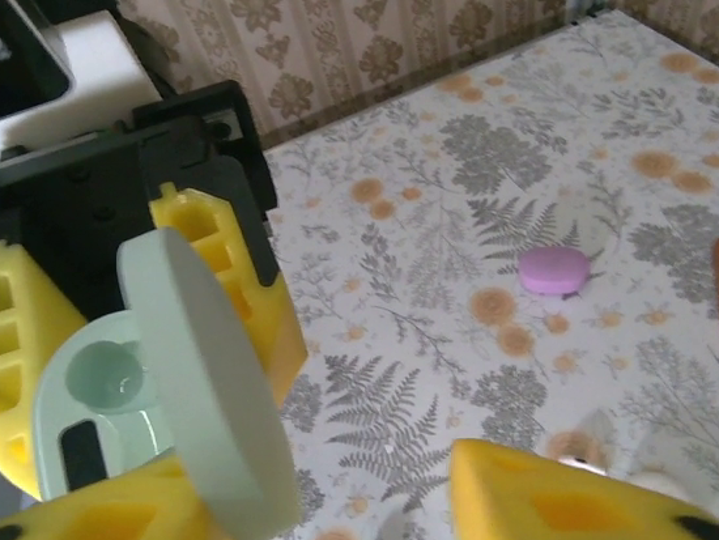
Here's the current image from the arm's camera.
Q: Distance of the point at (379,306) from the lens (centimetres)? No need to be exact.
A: 51 centimetres
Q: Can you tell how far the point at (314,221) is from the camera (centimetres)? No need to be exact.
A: 60 centimetres
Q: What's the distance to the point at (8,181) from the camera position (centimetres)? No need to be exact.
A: 13 centimetres
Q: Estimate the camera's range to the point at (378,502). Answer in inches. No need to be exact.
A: 16 inches
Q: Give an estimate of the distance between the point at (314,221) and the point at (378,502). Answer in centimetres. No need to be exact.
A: 32 centimetres
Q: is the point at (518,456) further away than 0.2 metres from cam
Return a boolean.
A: false
